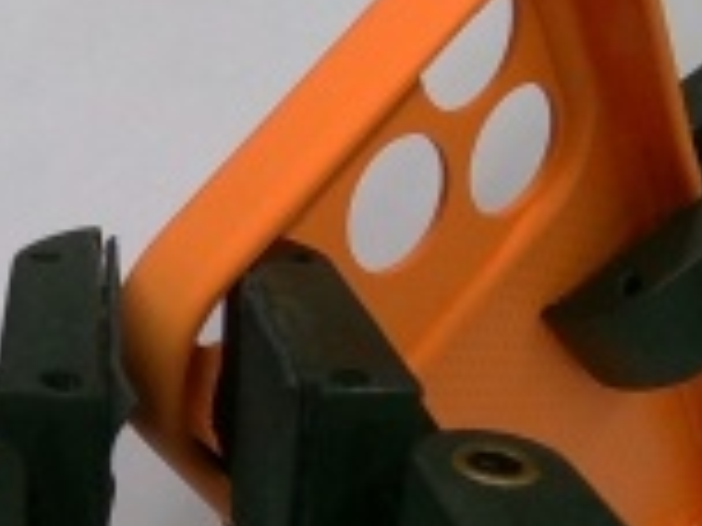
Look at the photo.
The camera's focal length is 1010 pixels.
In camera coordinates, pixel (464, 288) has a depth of 0.139 metres.
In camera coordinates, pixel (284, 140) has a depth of 0.108 metres.
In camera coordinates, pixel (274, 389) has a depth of 0.083 metres.
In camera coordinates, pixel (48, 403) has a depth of 0.075 metres.
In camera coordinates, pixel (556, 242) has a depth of 0.145 metres.
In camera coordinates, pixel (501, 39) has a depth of 0.377 metres.
